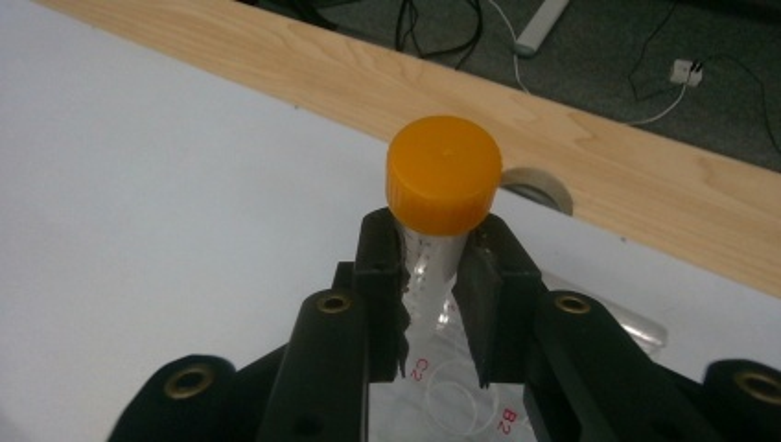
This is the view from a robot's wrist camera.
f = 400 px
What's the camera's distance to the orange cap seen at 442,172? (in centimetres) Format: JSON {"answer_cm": 5.7}
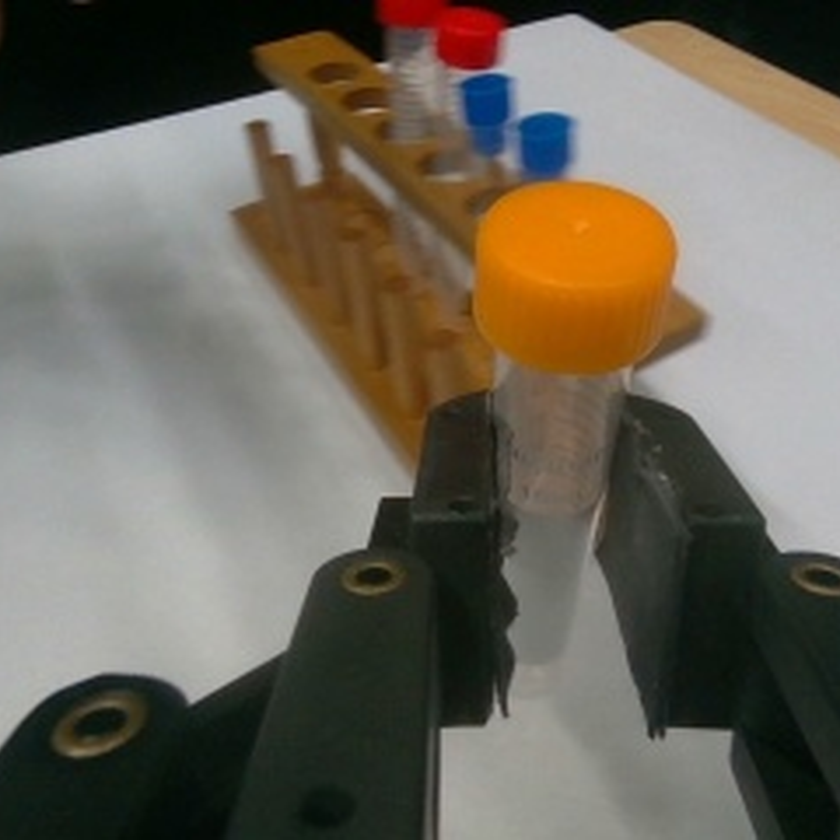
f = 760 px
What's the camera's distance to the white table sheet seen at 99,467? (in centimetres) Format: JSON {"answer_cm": 28.1}
